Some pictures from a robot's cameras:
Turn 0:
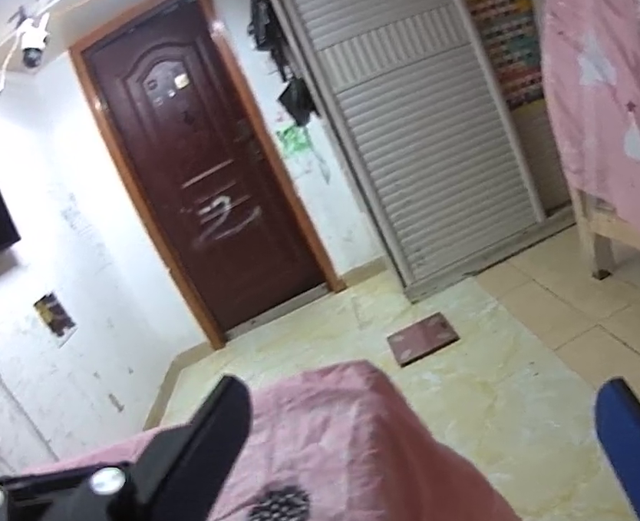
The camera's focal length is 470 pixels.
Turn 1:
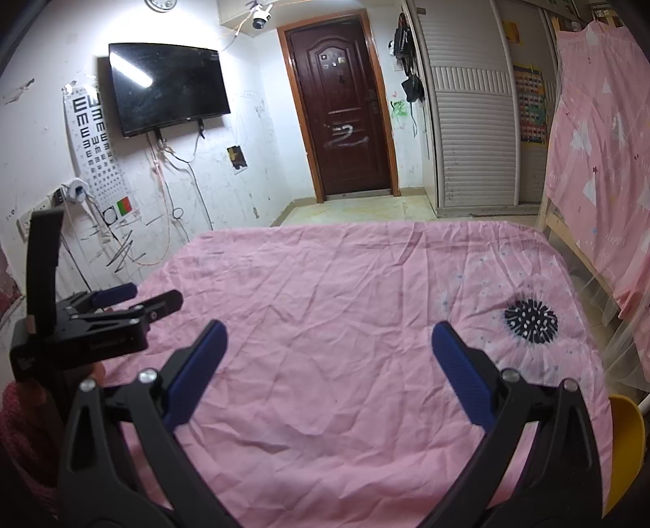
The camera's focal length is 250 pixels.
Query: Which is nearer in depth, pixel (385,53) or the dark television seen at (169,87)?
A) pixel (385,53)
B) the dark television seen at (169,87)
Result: B)
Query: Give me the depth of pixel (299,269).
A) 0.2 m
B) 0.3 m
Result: B)
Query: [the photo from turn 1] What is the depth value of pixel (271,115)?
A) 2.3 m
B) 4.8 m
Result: A)
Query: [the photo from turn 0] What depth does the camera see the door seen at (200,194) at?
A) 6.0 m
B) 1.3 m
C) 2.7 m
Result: C)
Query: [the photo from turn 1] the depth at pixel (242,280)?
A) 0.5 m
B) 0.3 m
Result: B)
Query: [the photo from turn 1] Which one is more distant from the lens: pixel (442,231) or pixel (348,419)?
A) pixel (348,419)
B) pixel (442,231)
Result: B)
